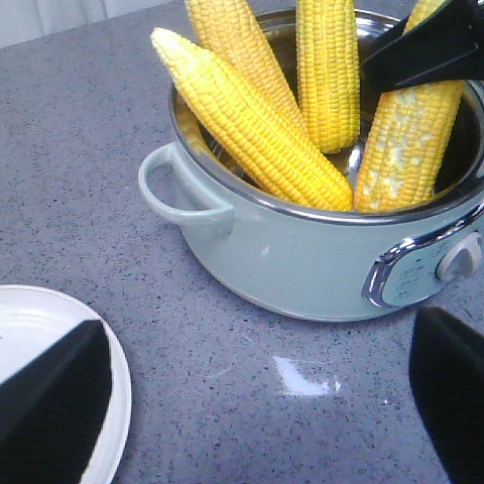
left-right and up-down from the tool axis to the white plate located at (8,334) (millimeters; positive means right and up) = [-182, -141]
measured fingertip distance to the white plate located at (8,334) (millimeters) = 313
